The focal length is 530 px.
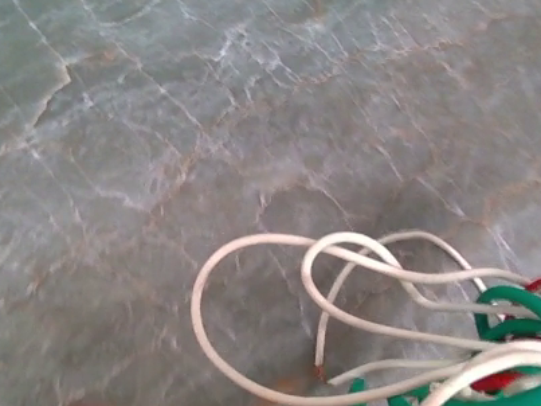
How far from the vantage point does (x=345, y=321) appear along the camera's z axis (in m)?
0.128

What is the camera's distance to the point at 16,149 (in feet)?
0.403

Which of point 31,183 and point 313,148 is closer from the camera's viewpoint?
point 31,183

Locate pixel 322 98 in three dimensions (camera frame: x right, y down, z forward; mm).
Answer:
(15, -30, 157)

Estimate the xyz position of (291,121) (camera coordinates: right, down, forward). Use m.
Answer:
(0.006, -0.023, 0.151)

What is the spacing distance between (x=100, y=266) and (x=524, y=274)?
0.418 feet

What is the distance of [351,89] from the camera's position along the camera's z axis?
0.162m

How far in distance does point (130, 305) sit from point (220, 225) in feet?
0.099

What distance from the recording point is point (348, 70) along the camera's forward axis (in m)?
0.164

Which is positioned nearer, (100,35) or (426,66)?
(100,35)

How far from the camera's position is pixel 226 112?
14.5 centimetres

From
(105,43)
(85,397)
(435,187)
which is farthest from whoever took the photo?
(435,187)

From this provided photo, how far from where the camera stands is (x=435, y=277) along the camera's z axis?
0.437 ft

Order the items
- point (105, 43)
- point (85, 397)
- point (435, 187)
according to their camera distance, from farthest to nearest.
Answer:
point (435, 187)
point (105, 43)
point (85, 397)

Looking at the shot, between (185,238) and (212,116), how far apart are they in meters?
0.035

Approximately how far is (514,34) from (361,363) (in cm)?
13.5

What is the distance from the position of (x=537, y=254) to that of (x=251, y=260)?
0.098 m

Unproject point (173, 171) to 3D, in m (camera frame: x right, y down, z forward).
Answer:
(-0.024, -0.008, 0.135)

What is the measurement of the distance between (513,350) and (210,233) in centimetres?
7.9

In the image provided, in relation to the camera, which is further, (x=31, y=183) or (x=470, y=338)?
(x=470, y=338)

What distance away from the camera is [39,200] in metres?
0.121

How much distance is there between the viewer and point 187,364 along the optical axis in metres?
0.121

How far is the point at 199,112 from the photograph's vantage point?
0.466 feet
